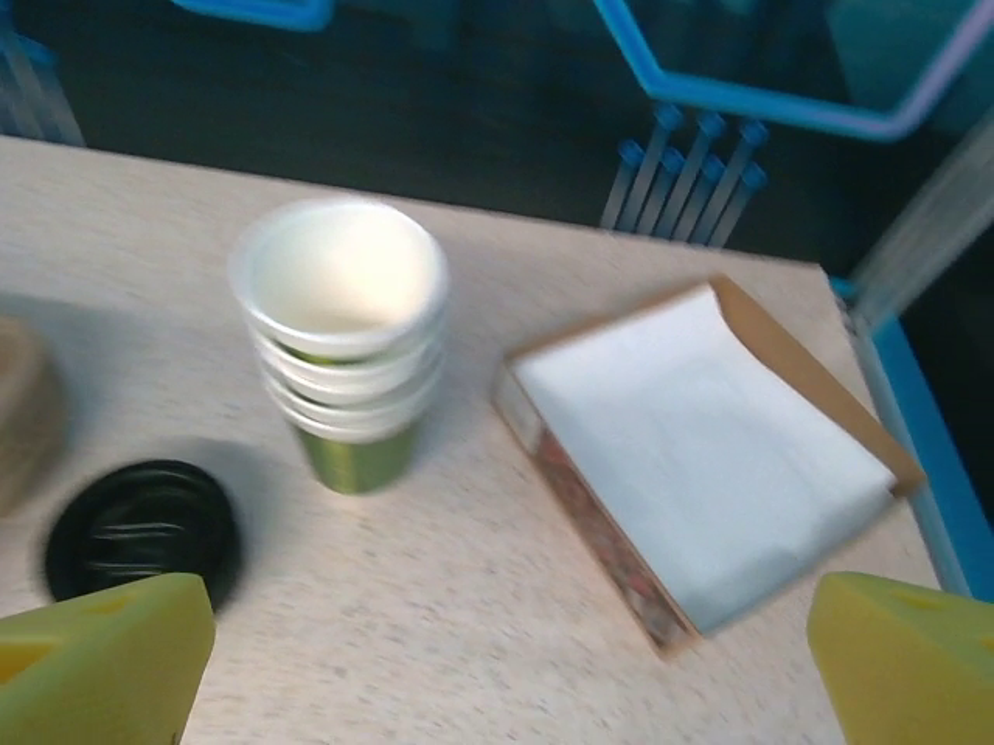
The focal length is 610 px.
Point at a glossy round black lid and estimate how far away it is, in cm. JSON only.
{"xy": [149, 519], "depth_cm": 32.5}
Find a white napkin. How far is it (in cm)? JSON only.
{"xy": [733, 485], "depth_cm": 41.2}
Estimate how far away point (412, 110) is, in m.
0.511
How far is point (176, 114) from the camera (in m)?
0.527
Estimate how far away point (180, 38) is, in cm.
47.7
